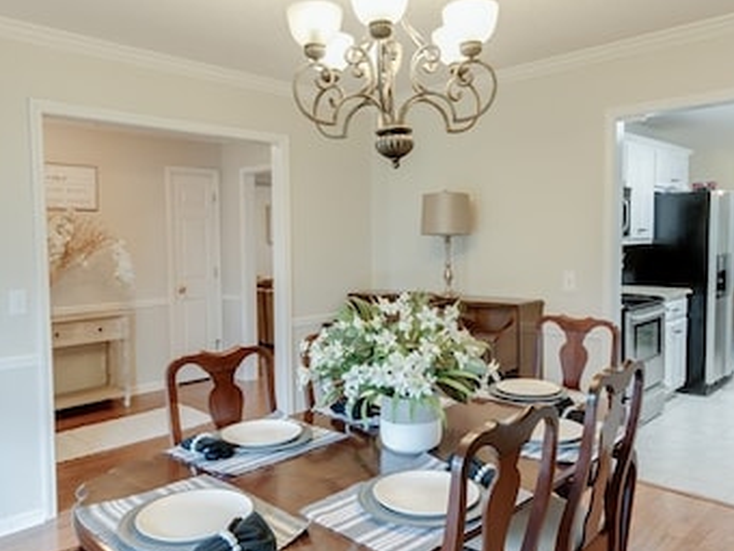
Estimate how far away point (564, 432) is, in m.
2.109
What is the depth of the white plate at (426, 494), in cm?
166.4
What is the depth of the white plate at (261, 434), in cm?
214.8
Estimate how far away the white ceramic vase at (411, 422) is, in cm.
196.7
